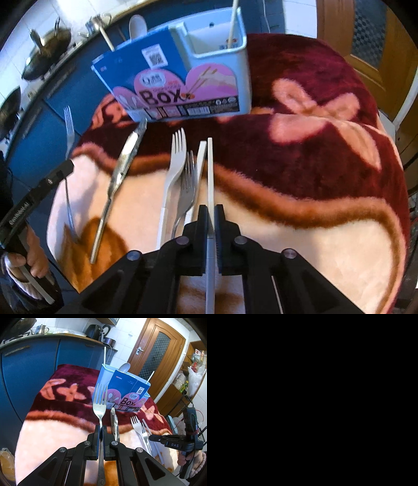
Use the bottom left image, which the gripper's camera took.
the wooden door seen at (159, 350) / the blue utensil box seen at (124, 393) distance = 1508 mm
the wooden door seen at (159, 350)/the blue utensil box seen at (124, 393) farther from lens = The wooden door
further back: pixel (106, 472) or pixel (120, 412) = Pixel (120, 412)
